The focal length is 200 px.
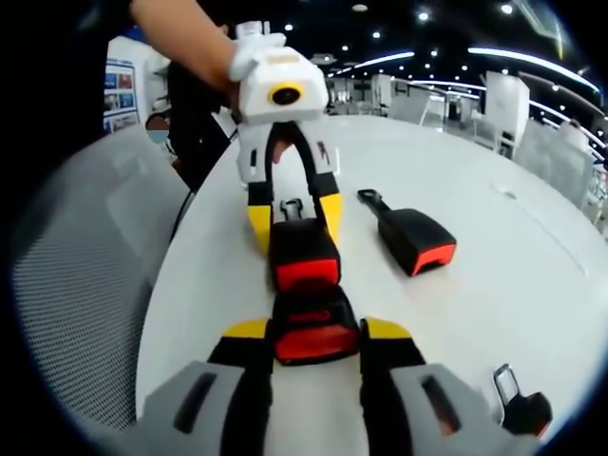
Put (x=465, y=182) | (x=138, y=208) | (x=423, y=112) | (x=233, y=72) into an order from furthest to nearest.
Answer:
(x=423, y=112) → (x=465, y=182) → (x=138, y=208) → (x=233, y=72)

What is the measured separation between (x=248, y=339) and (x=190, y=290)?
0.371ft

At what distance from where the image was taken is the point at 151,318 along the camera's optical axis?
12.8 centimetres

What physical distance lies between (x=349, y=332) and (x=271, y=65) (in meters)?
0.19

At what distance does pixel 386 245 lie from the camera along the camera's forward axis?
18.5 centimetres

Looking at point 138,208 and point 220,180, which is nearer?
point 138,208

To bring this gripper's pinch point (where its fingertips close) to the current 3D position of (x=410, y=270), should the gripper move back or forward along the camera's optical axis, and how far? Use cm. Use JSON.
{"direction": "forward", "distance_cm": 1.9}

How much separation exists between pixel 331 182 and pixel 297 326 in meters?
0.13

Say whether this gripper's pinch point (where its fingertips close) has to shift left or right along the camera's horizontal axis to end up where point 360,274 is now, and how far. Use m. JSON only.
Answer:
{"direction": "right", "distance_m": 0.038}

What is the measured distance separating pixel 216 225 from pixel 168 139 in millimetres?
1136

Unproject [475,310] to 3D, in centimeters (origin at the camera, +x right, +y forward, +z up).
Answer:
(13.5, 11.3, -6.3)

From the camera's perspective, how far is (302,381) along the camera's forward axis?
0.10 m

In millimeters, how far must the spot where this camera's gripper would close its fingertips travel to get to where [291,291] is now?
29

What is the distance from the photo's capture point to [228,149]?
64.7 cm

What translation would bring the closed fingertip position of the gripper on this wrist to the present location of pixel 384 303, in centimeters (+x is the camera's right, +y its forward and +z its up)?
(5.1, 1.1, 0.9)

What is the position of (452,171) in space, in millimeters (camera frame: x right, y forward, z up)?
(318, 352, 137)

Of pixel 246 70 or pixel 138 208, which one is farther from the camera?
pixel 138 208

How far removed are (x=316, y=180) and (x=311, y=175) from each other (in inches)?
0.41

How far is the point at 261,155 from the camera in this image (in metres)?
0.17

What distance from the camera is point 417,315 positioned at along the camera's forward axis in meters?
0.12

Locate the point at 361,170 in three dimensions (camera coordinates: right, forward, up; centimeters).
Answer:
(9.4, 35.1, 11.5)

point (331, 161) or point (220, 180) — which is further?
point (220, 180)

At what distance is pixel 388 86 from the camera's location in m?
4.38

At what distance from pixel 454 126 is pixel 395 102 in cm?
432.6

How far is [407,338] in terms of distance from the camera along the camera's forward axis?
77 millimetres

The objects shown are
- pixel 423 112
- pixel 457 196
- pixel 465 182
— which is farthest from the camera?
pixel 423 112

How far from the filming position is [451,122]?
12.701ft
